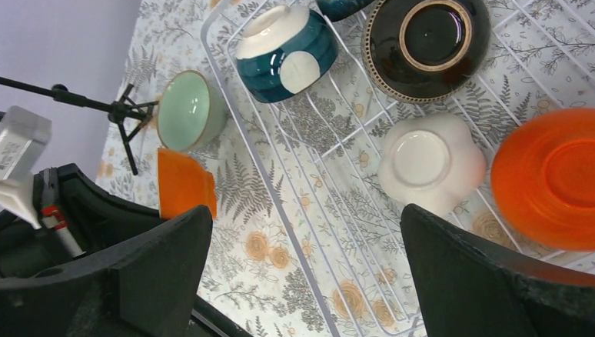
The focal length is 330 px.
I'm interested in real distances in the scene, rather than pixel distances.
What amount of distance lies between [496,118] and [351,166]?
0.516 ft

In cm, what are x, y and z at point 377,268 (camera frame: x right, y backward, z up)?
(8.8, -36.2, -11.0)

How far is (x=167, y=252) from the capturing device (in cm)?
10.4

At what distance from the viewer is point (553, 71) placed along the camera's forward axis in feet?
0.954

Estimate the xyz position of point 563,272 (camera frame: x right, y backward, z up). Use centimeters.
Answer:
(6.0, -7.2, -2.3)

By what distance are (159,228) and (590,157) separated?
0.258 meters

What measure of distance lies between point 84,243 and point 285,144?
258 mm

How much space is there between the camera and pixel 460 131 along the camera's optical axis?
10.85 inches

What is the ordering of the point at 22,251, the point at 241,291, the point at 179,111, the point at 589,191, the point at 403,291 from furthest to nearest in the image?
the point at 179,111, the point at 241,291, the point at 403,291, the point at 22,251, the point at 589,191

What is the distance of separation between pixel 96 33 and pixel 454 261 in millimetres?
822

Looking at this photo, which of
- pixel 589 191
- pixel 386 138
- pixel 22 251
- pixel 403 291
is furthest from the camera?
pixel 403 291

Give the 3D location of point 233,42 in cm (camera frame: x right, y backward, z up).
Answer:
(-10.1, -52.9, 19.9)

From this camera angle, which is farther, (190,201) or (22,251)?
(190,201)

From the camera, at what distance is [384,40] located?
26.8 centimetres

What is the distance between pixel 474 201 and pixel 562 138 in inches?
4.24

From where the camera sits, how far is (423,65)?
25.6cm

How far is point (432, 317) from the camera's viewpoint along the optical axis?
11.2 cm

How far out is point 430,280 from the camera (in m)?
0.113

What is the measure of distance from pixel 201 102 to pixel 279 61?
0.744ft

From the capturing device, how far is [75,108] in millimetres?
706

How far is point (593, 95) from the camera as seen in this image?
0.273 meters

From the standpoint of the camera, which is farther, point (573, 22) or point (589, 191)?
point (573, 22)

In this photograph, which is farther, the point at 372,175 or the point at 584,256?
the point at 372,175
